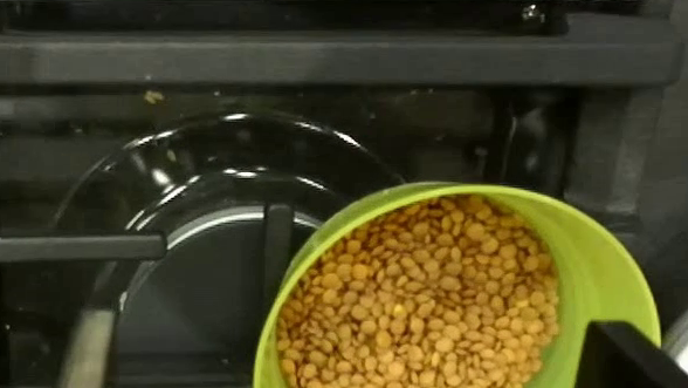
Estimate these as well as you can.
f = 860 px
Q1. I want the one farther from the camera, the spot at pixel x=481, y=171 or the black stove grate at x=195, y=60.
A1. The more distant is the spot at pixel x=481, y=171.

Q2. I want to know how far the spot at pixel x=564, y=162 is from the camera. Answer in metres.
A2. It's roughly 0.334 metres from the lens.

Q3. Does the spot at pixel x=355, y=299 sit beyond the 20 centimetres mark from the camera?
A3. Yes.

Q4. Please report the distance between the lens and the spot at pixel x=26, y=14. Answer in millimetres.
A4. 270 millimetres or so.

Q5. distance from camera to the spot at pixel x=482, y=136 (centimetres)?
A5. Looks like 36.5 centimetres.

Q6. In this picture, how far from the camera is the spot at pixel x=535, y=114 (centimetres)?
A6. 34.1 centimetres.

